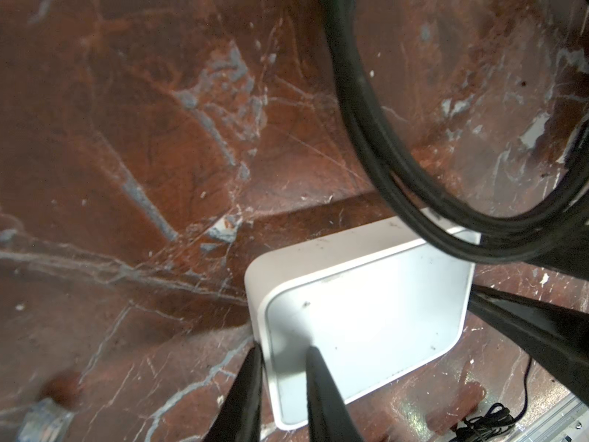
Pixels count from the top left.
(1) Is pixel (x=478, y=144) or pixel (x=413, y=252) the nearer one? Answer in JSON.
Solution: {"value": "pixel (x=413, y=252)"}
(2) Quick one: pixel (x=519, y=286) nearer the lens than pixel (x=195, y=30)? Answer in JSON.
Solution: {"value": false}
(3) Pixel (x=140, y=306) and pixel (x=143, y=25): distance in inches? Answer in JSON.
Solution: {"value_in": 3.3}
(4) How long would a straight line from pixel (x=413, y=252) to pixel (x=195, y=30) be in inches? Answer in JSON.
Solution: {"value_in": 4.0}
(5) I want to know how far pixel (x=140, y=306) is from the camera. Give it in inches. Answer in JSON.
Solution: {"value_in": 3.5}
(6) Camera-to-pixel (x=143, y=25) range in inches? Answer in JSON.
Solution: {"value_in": 2.6}
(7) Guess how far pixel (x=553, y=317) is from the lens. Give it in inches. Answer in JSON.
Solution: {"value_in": 5.2}
